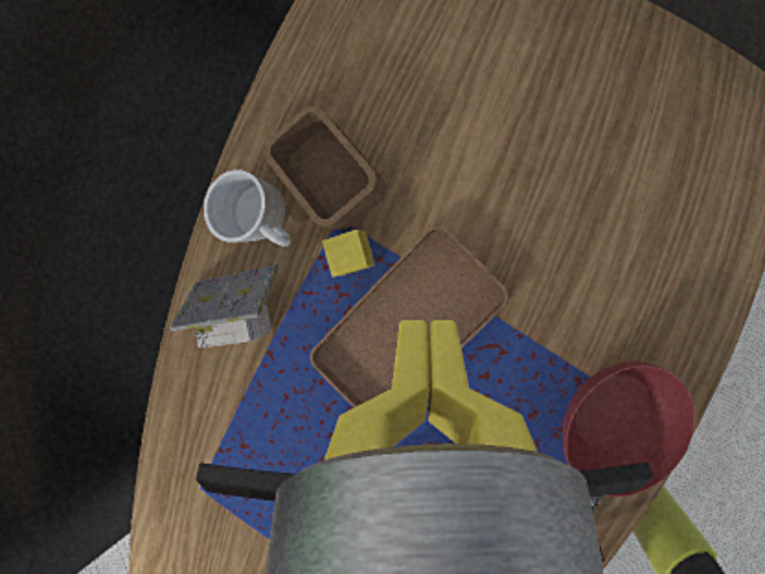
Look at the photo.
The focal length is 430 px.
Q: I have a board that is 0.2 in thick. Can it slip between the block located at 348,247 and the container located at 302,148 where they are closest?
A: yep
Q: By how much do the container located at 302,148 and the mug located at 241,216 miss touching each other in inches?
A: 0.7 in
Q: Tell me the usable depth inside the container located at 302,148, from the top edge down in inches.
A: 2.0 in
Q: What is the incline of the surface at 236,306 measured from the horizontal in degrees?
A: 54 degrees
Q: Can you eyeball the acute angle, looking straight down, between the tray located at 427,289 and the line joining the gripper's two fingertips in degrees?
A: 47 degrees
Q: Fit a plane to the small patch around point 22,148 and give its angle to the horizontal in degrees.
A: 90 degrees
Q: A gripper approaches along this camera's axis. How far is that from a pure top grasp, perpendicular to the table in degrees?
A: 12 degrees
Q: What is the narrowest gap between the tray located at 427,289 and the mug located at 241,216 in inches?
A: 3.7 in
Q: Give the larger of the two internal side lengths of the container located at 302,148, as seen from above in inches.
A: 4.0 in
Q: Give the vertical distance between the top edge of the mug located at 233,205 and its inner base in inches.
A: 2.2 in
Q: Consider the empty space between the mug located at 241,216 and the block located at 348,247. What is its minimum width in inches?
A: 1.5 in
